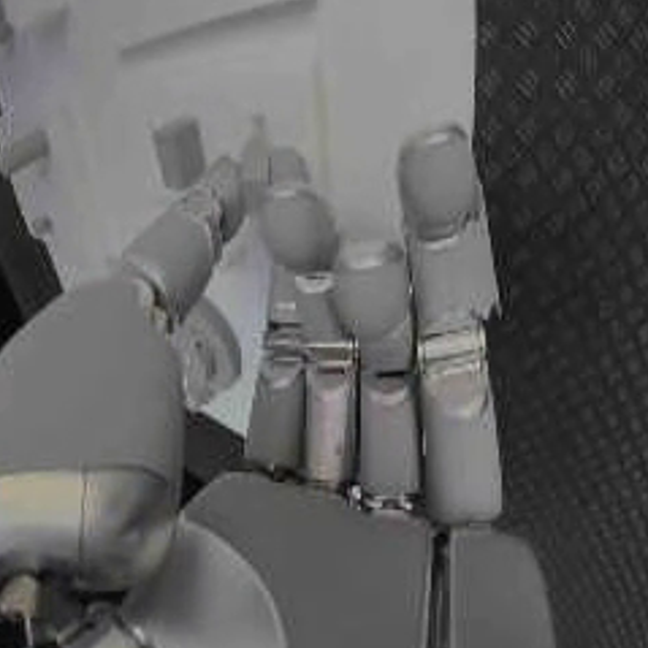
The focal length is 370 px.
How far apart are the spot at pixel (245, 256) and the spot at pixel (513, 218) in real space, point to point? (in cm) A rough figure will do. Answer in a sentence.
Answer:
Measured in 3D, the distance from the spot at pixel (245, 256) to the spot at pixel (513, 218) is 12 centimeters.
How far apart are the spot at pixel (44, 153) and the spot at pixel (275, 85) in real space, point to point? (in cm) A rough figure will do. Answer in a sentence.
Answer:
Measured in 3D, the distance from the spot at pixel (44, 153) to the spot at pixel (275, 85) is 19 centimeters.
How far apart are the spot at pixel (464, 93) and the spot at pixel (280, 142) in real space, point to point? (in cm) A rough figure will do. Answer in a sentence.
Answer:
Measured in 3D, the distance from the spot at pixel (464, 93) to the spot at pixel (280, 142) is 7 centimeters.
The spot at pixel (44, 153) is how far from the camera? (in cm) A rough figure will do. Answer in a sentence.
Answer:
The depth at the spot at pixel (44, 153) is 19 centimeters.
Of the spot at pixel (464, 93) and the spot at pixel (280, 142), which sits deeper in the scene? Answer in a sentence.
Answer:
Of the spot at pixel (464, 93) and the spot at pixel (280, 142), the camera is farther from the spot at pixel (280, 142).
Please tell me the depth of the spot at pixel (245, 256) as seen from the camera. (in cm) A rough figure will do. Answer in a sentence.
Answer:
The depth of the spot at pixel (245, 256) is 18 centimeters.
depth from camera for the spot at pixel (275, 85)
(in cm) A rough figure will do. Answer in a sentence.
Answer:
From the lens, the spot at pixel (275, 85) is about 12 centimeters away.
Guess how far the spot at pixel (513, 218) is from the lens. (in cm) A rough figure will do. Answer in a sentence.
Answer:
The range from the camera to the spot at pixel (513, 218) is 12 centimeters.
